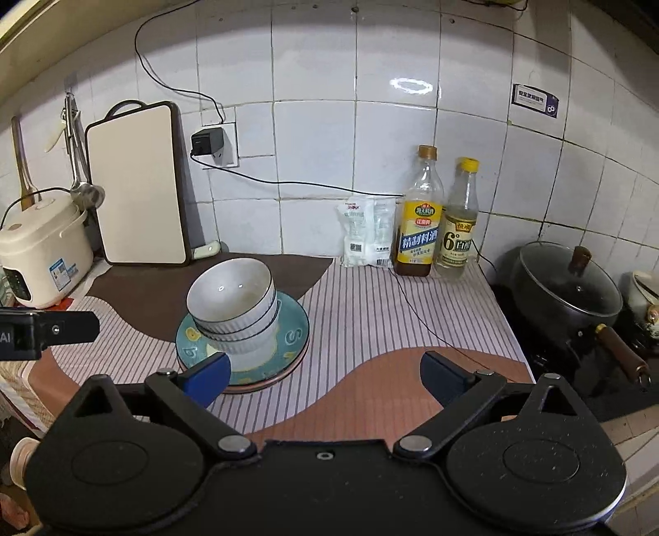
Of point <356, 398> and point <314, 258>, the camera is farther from point <314, 258>.
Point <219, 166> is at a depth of 0.576 meters.
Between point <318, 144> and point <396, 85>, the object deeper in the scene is point <318, 144>.
